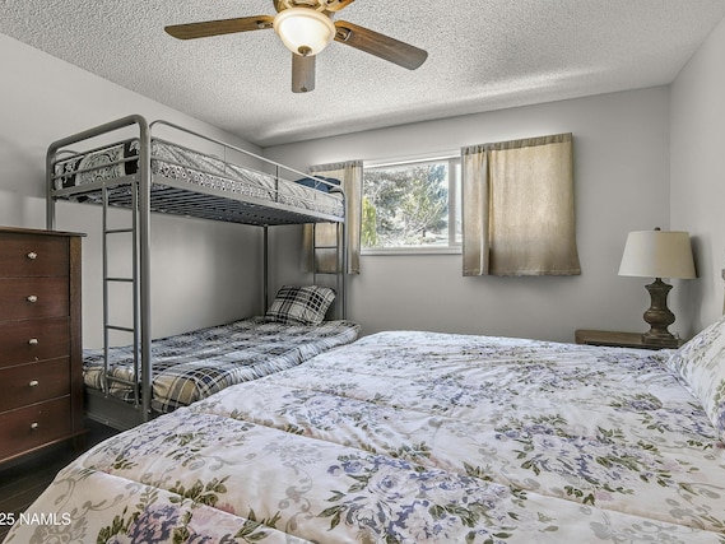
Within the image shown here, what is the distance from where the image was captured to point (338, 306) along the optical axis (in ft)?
12.3

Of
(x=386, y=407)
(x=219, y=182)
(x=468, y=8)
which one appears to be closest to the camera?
(x=386, y=407)

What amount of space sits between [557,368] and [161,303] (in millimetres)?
2946

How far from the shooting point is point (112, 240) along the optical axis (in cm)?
286

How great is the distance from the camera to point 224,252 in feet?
12.5

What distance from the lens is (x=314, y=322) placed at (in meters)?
3.52

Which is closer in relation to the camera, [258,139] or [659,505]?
[659,505]

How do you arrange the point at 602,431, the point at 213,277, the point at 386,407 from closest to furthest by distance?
the point at 602,431 → the point at 386,407 → the point at 213,277

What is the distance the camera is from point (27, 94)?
2396 millimetres

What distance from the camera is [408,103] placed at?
3.10m

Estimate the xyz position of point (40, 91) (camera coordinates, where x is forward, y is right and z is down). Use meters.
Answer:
(2.45, -2.00, -1.13)

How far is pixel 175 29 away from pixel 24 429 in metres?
2.00

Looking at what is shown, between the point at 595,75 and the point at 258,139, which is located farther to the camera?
the point at 258,139

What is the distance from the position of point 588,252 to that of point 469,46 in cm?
178

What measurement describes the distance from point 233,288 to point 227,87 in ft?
6.18

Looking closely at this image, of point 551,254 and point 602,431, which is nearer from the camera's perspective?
point 602,431

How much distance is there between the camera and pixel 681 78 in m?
2.52

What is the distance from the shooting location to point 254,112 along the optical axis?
331 cm

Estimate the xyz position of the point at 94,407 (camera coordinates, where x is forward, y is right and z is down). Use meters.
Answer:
(2.19, -1.50, 0.76)

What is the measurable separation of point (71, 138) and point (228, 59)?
40.6 inches

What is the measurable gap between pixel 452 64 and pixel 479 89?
457 mm

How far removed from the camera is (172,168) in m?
2.10

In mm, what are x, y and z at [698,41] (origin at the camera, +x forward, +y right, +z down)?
(2173, 1980, -1356)
